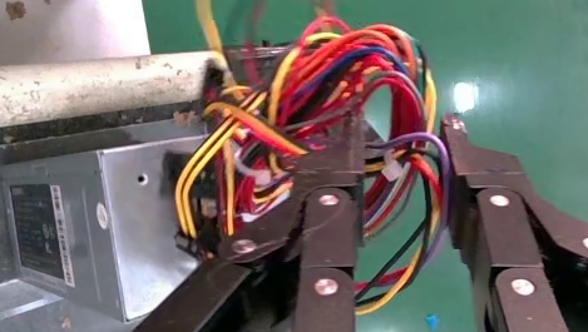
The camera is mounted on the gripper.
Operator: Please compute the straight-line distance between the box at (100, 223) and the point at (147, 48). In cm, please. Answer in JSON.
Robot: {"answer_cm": 29.1}
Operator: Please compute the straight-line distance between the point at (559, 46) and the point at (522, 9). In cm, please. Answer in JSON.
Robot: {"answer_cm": 41.2}
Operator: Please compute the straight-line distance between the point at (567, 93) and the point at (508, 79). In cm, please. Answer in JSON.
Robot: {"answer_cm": 59.3}
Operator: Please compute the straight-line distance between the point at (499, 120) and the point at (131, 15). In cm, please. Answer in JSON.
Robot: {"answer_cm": 208.7}
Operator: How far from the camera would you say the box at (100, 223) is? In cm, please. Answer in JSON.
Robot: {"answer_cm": 22.3}
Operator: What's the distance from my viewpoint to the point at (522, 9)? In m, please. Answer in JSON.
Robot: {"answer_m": 2.343}
